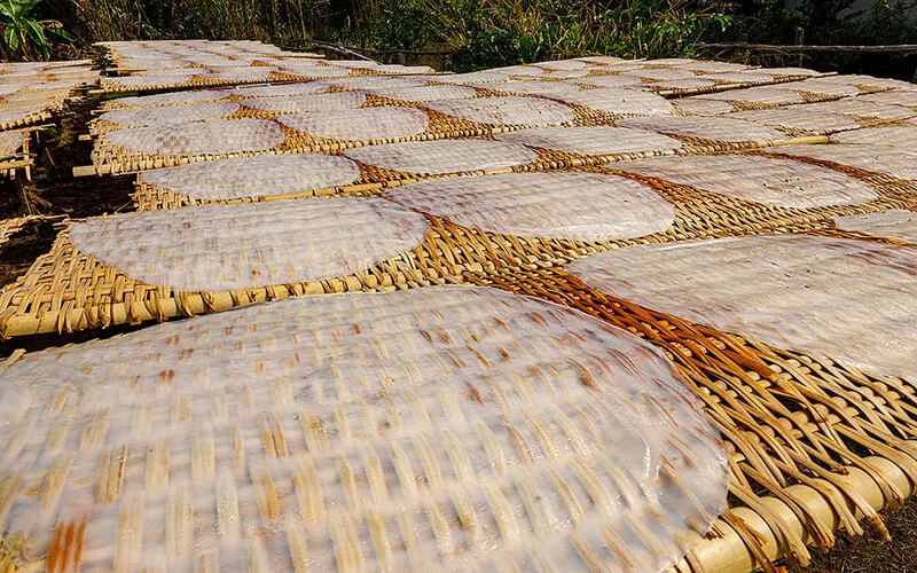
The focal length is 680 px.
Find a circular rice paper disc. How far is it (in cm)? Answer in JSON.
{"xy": [252, 242], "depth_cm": 86.1}
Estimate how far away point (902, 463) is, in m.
0.55
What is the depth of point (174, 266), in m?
0.81
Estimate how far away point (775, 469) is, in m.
0.55
